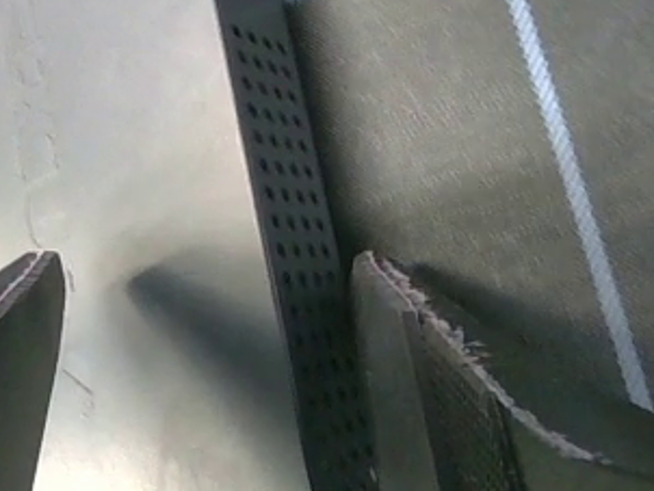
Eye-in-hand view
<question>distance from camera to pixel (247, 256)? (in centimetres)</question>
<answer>I'd say 14.3 centimetres.</answer>
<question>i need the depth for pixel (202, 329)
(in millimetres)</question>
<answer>It's about 147 millimetres away.</answer>
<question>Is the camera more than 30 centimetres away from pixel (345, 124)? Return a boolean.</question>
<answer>False</answer>
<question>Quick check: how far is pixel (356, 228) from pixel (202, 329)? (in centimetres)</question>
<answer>I'd say 3.4 centimetres.</answer>
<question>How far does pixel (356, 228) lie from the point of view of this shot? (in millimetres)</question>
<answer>That's 158 millimetres.</answer>
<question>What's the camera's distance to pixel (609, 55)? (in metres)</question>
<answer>Close to 0.137 metres.</answer>
